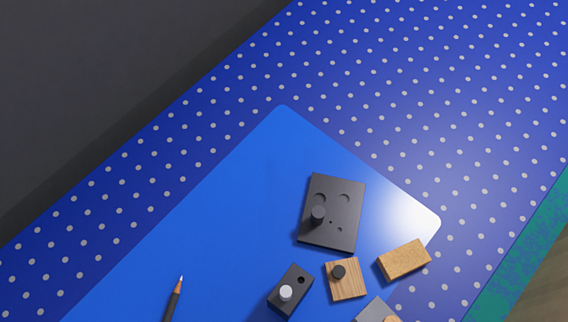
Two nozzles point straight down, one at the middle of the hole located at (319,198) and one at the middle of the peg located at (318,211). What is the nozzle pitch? Approximately 1.6in.
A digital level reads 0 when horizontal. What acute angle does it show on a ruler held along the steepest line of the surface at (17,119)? Approximately 90 deg.
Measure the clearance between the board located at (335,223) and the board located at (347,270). Approximately 0.2in.
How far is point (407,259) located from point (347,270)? Approximately 4.1in.
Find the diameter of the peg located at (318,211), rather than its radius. Approximately 0.9in.
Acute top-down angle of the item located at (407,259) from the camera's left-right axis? Approximately 25 deg.
